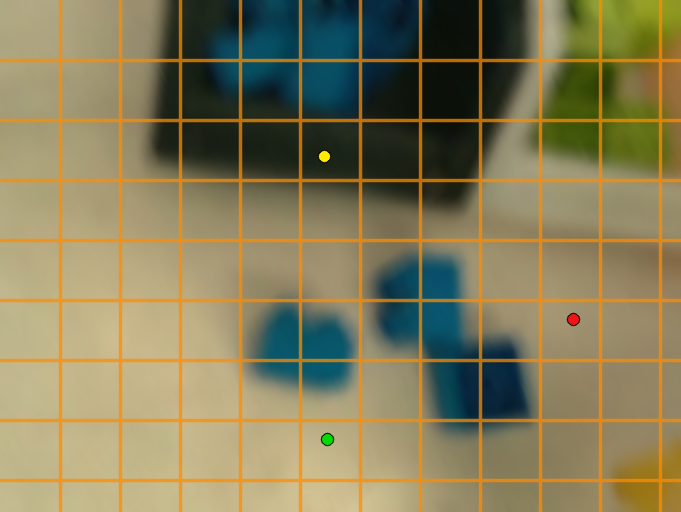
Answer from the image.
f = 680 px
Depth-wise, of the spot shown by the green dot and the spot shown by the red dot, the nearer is the spot shown by the green dot.
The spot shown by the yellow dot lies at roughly two hundred forty-three millimetres from the camera.
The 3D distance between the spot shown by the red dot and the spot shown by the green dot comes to one hundred twenty-three millimetres.
